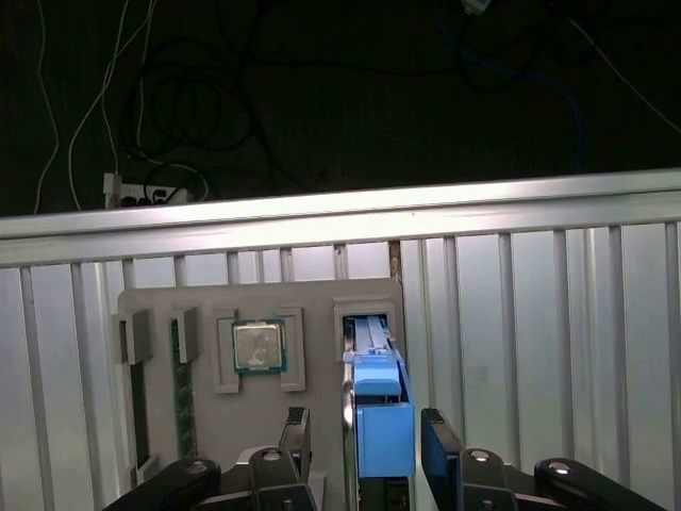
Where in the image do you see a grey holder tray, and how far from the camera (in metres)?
(320, 299), 0.303 metres

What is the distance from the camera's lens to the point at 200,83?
1.140 meters

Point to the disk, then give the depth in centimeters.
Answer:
(380,421), 15.1 centimeters

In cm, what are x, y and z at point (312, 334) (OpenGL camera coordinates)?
(-2.0, -5.3, -30.2)

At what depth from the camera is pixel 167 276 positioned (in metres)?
0.312

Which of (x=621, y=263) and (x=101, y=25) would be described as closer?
(x=621, y=263)

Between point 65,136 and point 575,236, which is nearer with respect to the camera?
point 575,236

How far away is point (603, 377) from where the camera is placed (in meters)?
0.308

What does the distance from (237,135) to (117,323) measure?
94.8 cm

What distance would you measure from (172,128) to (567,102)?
1.073 metres

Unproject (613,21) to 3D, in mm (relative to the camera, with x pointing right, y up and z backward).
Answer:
(725, 635, -1105)

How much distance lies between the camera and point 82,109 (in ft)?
3.809

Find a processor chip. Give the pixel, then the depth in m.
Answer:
(258, 345), 0.292 m

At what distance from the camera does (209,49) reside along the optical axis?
1.135 meters

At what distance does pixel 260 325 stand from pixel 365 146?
92.1cm

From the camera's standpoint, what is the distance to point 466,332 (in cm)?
30.9

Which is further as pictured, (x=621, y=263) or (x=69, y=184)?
(x=69, y=184)

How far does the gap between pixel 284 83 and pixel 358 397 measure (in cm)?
112.3

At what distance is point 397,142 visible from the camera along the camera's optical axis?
113.2cm

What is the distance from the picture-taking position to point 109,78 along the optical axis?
1.154 m
